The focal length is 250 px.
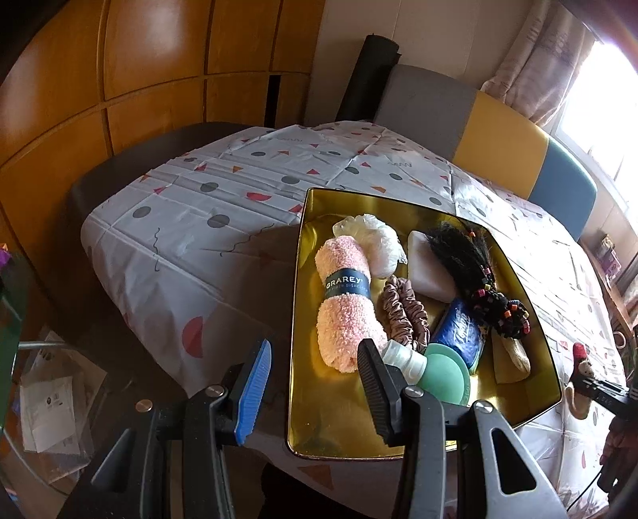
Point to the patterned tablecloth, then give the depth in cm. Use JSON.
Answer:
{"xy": [223, 224], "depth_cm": 29.3}

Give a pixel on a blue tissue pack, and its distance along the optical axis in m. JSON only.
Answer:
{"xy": [459, 335], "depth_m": 0.194}

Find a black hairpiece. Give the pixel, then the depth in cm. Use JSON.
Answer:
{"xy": [467, 256], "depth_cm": 23.4}

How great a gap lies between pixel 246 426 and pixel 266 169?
1.390 ft

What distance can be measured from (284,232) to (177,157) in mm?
357

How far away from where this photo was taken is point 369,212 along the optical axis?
12.09 inches

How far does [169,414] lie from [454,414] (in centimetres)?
10.0

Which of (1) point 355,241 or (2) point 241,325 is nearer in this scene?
(2) point 241,325

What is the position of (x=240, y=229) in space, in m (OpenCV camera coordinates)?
(-0.090, -0.061, 0.291)

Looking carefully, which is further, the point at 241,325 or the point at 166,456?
the point at 241,325

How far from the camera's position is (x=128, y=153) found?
465 mm

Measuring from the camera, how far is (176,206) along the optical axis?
31.0cm

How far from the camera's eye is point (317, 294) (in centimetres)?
24.2

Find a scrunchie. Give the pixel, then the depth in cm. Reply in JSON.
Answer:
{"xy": [403, 315], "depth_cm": 21.6}

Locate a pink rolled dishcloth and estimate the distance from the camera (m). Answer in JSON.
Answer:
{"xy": [343, 304], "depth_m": 0.189}

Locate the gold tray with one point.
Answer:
[530,319]

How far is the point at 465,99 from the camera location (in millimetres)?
652

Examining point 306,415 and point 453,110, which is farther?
point 453,110

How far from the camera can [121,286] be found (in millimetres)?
218

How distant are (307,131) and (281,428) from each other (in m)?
0.705

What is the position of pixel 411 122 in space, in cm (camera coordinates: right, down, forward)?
(40.7, -65.2, 81.2)

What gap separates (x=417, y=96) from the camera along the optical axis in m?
0.745

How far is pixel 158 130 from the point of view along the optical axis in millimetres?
569
